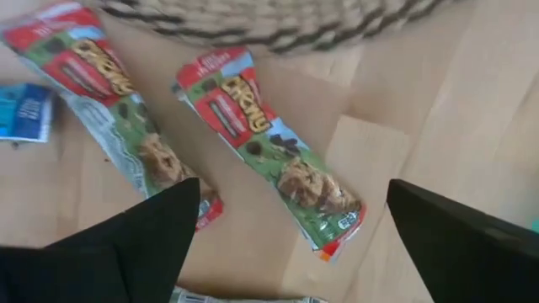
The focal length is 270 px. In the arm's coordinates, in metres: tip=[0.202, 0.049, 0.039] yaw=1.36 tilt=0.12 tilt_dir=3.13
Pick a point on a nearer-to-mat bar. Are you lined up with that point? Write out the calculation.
Nearer-to-mat bar: at (274, 147)
Where the gripper would land: (291, 173)
Offset right in the image ≈ -0.008 m
Offset up in the image ≈ 0.014 m
Image right, in the arm's axes = (cos(yaw), sin(yaw)) = (cos(1.36), sin(1.36)) = (0.209, 0.978)
Image up, in the arm's axes = (-sin(yaw), cos(yaw)) = (-0.978, 0.209)
Move = offset right × image right + offset up × image up = -0.008 × (0.209, 0.978) + 0.014 × (-0.978, 0.209) = (-0.015, -0.005) m
Target = tip + move = (0.202, 0.049) + (-0.015, -0.005) = (0.187, 0.044) m
Distance to move = √((-0.015)² + (-0.005)²) = 0.016 m
Lined up (within 0.02 m)? 0.016 < 0.02, so yes
